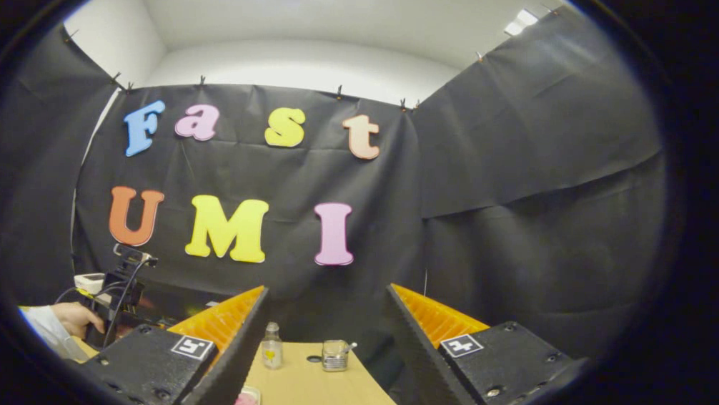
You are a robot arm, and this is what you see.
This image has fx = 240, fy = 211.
Query: Checking: how far is the spot at x=223, y=243 from my camera right now? Give it in meters. Round it. Answer in a sentence.
Result: It's about 0.79 meters away.
Query: Depth reading at the spot at x=371, y=183? Give it in meters. Round it. Answer in a sentence.
Result: I'd estimate 1.05 meters.
Query: Of the two, the spot at x=362, y=212 and the spot at x=461, y=267, which is closest to the camera? Tell me briefly.
Result: Closer: the spot at x=461, y=267
Query: How far does the spot at x=156, y=287 lie from the point of view of this shot? Give it in meters. Round it. Tell me briefly.
Result: Around 0.58 meters.
Query: Find the distance between the spot at x=391, y=348 and the camera. Give it in meters. Round it. Tell me briefly.
Result: 0.89 meters or so.
